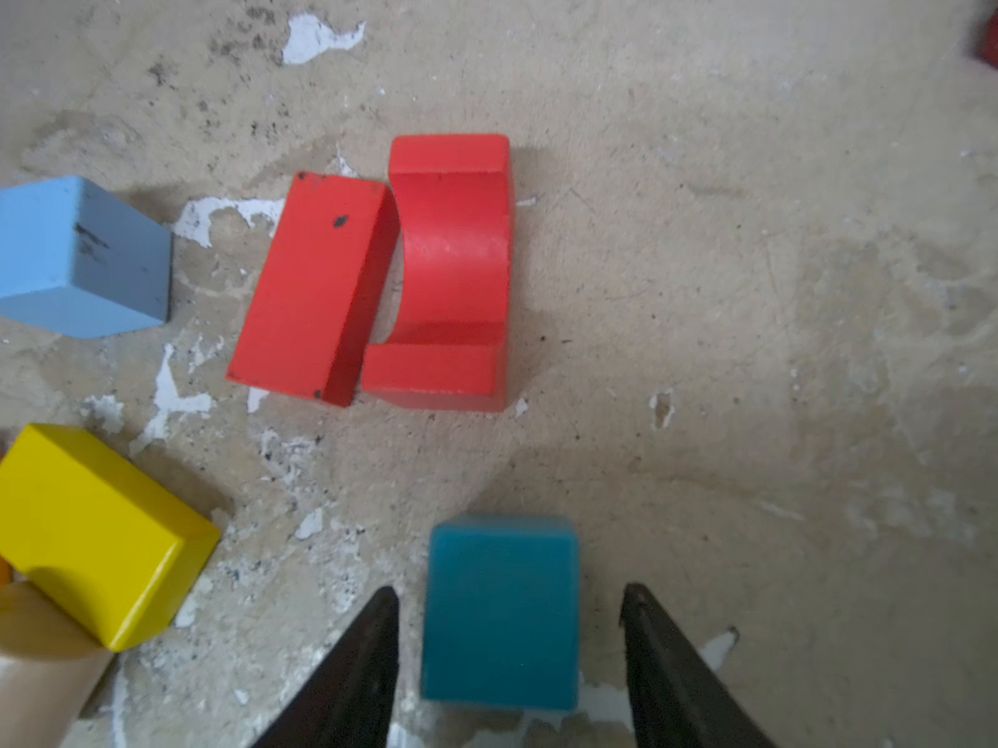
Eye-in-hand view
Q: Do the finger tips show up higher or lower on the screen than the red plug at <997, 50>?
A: Lower.
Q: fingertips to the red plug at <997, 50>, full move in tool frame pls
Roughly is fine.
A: Right by 14 cm, up by 11 cm, forward by 9 cm.
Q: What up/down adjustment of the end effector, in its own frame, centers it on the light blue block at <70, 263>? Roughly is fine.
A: Up by 6 cm.
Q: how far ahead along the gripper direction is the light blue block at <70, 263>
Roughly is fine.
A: 5 cm.
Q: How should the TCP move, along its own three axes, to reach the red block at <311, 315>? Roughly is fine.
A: Left by 5 cm, up by 5 cm, forward by 5 cm.
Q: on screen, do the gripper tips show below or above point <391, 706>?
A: Above.
